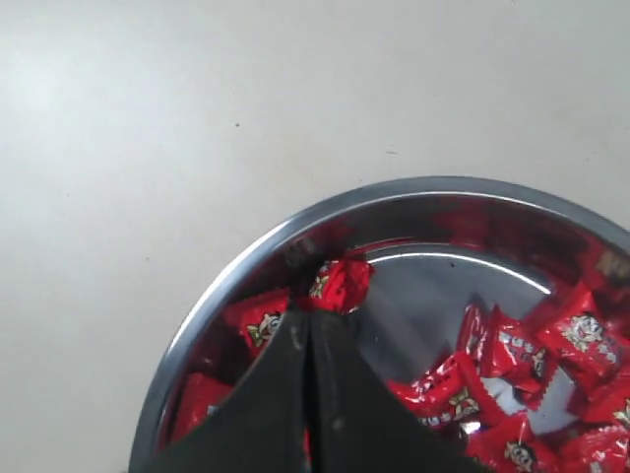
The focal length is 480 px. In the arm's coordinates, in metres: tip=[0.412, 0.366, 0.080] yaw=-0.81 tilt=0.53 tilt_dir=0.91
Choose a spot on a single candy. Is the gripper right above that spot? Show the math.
Single candy: pixel (339, 284)
Spot straight below the gripper: (326, 326)
Error right in the picture: about 0.006 m
Error up in the picture: about 0.018 m
Picture right, in the arm's axes = (cos(yaw), sin(yaw)) = (cos(-0.81), sin(-0.81)) = (0.689, -0.724)
Picture up, in the arm's axes = (-sin(yaw), cos(yaw)) = (0.724, 0.689)
Move = error right * picture right + error up * picture up = 0.006 * (0.689, -0.724) + 0.018 * (0.724, 0.689) = (0.017, 0.008) m
Goal = tip + move = (0.412, 0.366) + (0.017, 0.008) = (0.429, 0.374) m
Distance to move = sqrt(0.017^2 + 0.008^2) = 0.019 m
Lined up (within 0.02 m)? 0.019 < 0.02, so yes
